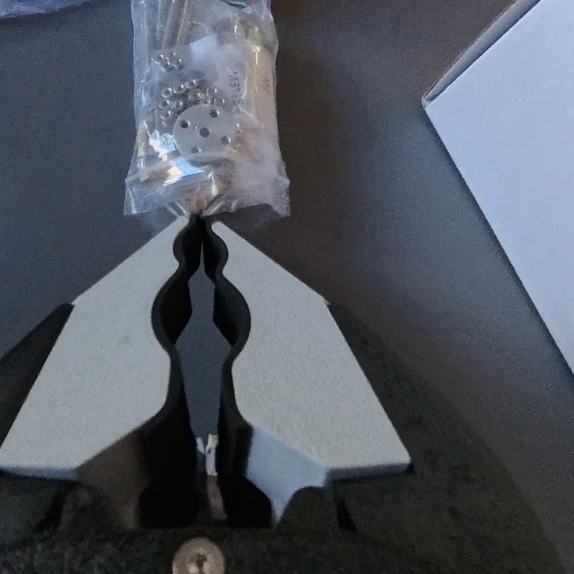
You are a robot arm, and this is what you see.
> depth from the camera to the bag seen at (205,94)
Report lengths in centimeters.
14.3 cm.
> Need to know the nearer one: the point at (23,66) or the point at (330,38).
The point at (23,66).
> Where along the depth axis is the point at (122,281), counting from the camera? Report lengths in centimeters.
9.8 cm.
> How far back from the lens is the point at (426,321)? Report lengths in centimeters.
18.0 cm.
